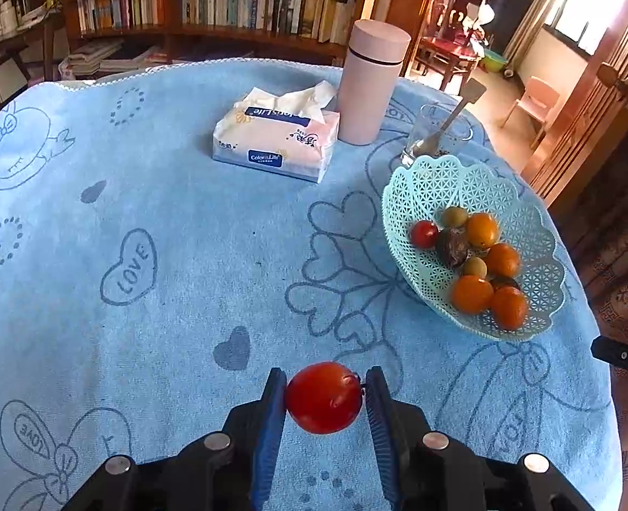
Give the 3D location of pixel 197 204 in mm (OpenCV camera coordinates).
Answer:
(-119, -54, 329)

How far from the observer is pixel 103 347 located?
23.7cm

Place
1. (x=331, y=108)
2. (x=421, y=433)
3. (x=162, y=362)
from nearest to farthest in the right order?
(x=421, y=433)
(x=162, y=362)
(x=331, y=108)

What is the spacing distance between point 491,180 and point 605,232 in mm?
745

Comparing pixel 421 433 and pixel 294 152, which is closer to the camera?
pixel 421 433

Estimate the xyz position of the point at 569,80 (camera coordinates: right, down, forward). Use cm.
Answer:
(222.3, -164.9, 205.0)

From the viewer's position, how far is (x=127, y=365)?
23.4 centimetres

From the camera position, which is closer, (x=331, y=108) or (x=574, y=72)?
(x=331, y=108)

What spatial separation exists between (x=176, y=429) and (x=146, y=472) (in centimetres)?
17.8

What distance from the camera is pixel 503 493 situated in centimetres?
5.6

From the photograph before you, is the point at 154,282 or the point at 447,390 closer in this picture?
the point at 447,390

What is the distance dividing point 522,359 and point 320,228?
0.799ft

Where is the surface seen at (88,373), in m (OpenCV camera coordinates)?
(-0.190, 0.092, 0.222)

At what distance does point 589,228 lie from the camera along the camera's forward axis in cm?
83.2

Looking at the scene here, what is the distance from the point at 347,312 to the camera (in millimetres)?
288

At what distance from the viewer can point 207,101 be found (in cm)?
42.0

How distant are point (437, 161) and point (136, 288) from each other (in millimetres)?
331

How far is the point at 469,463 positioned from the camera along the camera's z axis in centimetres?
6.2

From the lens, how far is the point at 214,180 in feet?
1.145

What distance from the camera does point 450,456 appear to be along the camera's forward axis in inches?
2.55

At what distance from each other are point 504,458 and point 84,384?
37.1cm

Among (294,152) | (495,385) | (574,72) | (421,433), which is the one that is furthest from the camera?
(574,72)

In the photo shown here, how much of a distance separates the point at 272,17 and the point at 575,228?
1329 millimetres
